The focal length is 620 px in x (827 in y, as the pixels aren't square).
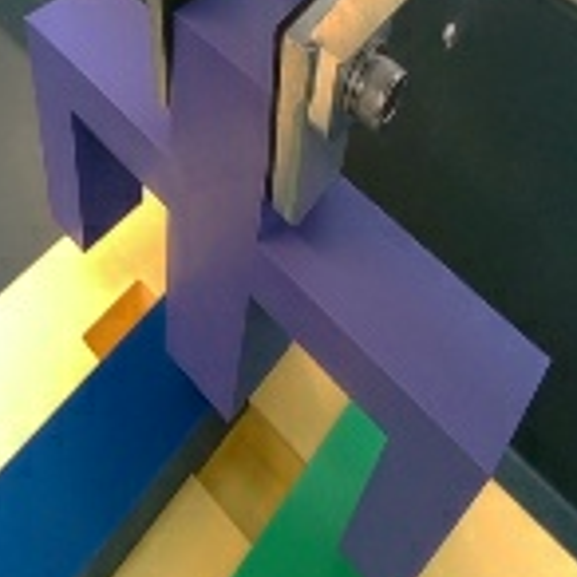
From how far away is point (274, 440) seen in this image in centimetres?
24.7

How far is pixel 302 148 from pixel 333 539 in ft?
0.371

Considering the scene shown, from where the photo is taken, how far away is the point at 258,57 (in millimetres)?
125

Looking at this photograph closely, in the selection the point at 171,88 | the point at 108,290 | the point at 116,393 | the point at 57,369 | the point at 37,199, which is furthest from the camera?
the point at 37,199

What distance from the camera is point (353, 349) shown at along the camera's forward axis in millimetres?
138

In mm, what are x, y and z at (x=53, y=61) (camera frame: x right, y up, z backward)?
(-69, 50, -172)

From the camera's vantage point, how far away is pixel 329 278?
0.470 feet

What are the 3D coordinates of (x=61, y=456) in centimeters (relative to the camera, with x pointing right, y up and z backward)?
(-7.3, -4.0, -19.1)

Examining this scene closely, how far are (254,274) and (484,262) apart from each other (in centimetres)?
18.3

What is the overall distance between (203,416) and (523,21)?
0.582 feet

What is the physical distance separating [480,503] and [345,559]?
0.266 ft

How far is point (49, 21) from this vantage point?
6.77 inches

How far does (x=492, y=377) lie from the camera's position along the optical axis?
0.452ft

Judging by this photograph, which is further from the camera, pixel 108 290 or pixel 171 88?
pixel 108 290

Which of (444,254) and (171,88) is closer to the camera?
(171,88)

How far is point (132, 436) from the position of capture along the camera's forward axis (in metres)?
0.200

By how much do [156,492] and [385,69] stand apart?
0.136 m

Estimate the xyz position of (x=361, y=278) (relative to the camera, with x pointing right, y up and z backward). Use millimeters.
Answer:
(16, 2, -144)

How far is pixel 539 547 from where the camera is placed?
0.243 m

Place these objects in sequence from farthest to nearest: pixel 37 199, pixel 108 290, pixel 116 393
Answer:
pixel 37 199
pixel 108 290
pixel 116 393

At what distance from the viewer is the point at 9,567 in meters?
0.174

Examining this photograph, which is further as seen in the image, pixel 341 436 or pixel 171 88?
pixel 341 436

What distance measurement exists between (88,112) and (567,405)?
24.0cm
